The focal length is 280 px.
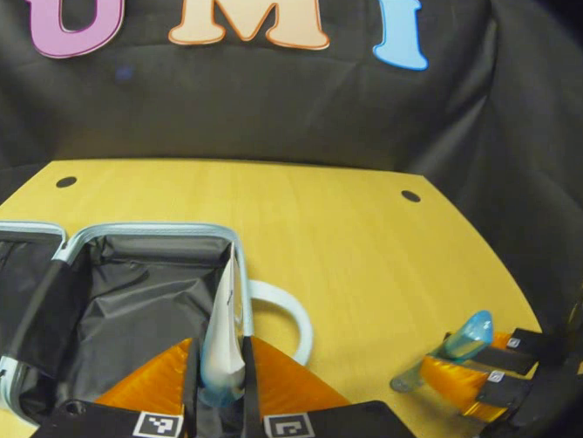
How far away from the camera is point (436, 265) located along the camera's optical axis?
0.459 m

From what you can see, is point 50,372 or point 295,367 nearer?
point 295,367

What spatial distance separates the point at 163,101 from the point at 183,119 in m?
0.068

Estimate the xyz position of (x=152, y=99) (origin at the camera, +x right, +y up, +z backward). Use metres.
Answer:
(-0.292, 0.307, -0.509)

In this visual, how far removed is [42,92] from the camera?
1.305 ft

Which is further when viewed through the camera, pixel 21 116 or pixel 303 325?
pixel 21 116

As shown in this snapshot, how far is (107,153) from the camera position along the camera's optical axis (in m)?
0.571

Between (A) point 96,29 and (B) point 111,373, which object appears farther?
(A) point 96,29

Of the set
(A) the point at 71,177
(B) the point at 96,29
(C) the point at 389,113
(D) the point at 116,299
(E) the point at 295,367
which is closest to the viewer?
(E) the point at 295,367

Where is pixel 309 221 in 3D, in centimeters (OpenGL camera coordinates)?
(3.4, -0.4, -50.8)

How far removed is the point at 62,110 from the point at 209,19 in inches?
16.74

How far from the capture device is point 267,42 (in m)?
0.486

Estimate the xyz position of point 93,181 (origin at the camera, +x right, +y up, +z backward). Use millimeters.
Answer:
(-442, 104, -512)

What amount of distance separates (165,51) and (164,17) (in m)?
0.094

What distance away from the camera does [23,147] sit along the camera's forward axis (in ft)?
1.540

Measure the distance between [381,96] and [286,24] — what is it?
29.9cm

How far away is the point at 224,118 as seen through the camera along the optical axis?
22.96 inches

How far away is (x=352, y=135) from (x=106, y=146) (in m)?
0.621

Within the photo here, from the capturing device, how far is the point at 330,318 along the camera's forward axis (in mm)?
338

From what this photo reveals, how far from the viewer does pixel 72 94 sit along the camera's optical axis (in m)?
0.436

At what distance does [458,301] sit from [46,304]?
0.577 meters

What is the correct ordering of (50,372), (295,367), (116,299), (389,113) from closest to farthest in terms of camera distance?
1. (295,367)
2. (50,372)
3. (116,299)
4. (389,113)

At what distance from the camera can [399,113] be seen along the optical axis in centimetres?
66.1
